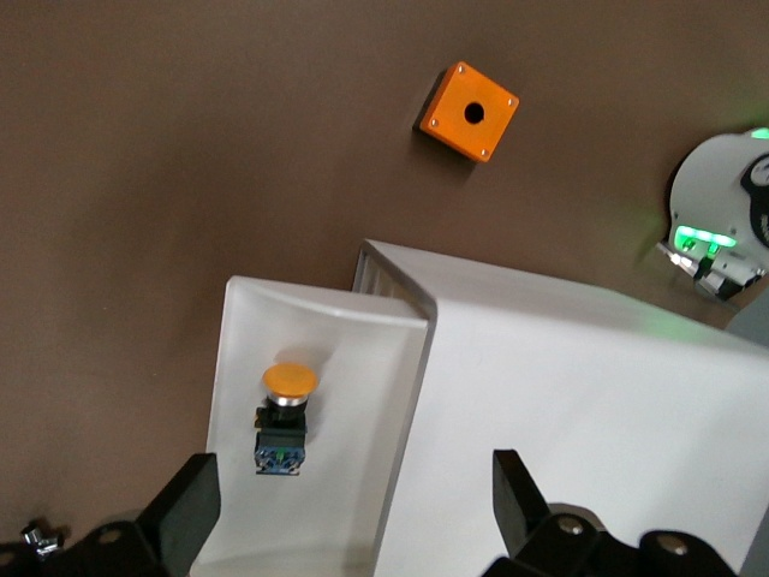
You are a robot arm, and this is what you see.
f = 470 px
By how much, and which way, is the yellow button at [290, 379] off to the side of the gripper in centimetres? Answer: 5.6cm left.
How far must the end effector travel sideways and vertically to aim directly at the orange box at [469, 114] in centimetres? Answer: 10.0cm right / 20.6cm up.
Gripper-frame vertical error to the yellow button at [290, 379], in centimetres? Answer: 2.2cm down.
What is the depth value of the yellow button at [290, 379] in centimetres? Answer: 32.8cm.
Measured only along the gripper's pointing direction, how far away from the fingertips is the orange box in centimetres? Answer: 35.0cm.
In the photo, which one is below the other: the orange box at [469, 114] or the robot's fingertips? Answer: The robot's fingertips.
